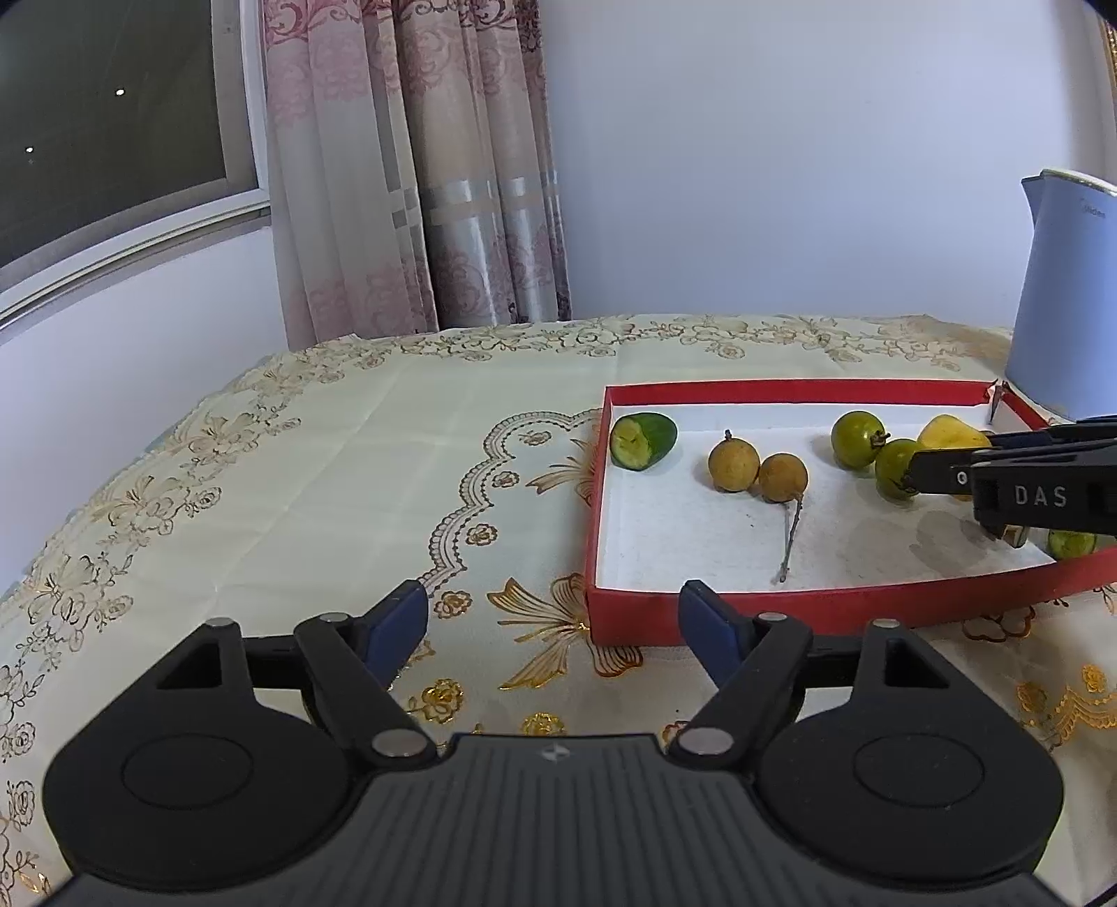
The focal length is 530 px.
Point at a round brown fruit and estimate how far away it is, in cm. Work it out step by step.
Location: (734, 461)
Endpoints: (719, 489), (746, 441)
Size in pixels = √((746 − 719)² + (489 − 441)²) = 55 px
Physical size ≈ 3.0 cm
Distance from the camera = focal length × physical size / size in pixels = 530 × 3.0 / 55 = 28.9 cm
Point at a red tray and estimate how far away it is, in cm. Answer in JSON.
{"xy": [626, 615], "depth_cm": 19.4}
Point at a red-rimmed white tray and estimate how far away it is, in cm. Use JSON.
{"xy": [866, 555], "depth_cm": 22.6}
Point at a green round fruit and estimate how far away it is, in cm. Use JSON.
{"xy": [859, 436], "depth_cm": 27.1}
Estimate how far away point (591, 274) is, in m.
1.255
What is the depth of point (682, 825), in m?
0.044
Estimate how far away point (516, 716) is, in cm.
18.4
